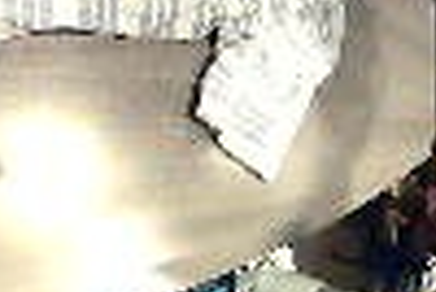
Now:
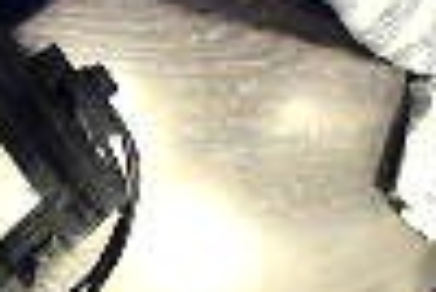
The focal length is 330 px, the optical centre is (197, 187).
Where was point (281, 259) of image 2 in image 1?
[102, 166]
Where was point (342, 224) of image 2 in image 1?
[155, 149]
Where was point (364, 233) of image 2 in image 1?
[181, 162]
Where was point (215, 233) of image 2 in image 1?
[47, 136]
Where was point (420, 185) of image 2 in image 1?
[222, 123]
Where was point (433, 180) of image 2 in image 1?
[241, 124]
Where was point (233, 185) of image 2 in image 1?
[57, 106]
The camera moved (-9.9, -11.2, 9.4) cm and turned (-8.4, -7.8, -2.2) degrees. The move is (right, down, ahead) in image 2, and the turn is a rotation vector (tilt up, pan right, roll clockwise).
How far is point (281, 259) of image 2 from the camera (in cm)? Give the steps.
Match in image 1: (102, 166)
Lens distortion: small
Without the rotation = (102, 166) rotated by (8.4, 7.8, 2.2) degrees = (149, 115)
Disparity in y = 115 - 259 = -144 px
Pixels from centre = 115 - 187 = -72 px
Depth = (focal length * move down - pixels from centre * move ahead) / disparity = (330 * (-11.2) - (-72) * 9.4) / (-144) = (-3696 - (-676.8)) / (-144) = -3019.2 / (-144) = 21.0 cm
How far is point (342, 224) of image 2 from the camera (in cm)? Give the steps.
Match in image 1: (155, 149)
Lens distortion: too large to triangulate
Depth: about 22.3 cm
